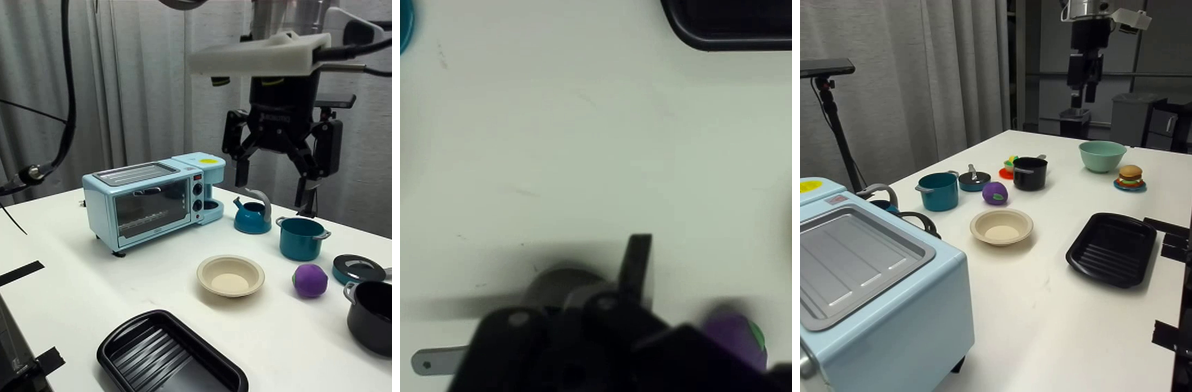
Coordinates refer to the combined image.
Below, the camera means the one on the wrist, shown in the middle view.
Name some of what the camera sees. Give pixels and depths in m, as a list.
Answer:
- blue plate (405,5): 0.442 m

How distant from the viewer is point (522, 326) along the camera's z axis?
11.0 centimetres

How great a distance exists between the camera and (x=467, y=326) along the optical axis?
55.2cm

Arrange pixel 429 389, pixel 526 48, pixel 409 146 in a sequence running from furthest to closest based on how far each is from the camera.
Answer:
pixel 429 389, pixel 409 146, pixel 526 48

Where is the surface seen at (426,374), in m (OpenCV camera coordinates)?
(-0.148, 0.160, 0.492)

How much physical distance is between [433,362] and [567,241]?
15.7cm

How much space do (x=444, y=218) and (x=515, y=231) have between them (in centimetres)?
6.6

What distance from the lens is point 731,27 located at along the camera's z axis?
1.342 ft

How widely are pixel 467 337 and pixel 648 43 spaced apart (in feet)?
1.15

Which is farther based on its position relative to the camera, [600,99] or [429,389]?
[429,389]

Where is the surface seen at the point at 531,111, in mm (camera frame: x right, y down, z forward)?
(-55, -75, 468)

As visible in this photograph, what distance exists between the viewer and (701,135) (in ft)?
1.49

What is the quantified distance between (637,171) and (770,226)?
0.14 metres

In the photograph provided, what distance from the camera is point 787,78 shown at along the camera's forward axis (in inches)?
16.72

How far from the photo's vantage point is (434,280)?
1.765 feet

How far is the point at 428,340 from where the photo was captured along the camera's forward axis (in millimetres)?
563

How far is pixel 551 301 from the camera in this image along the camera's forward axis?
0.46 m
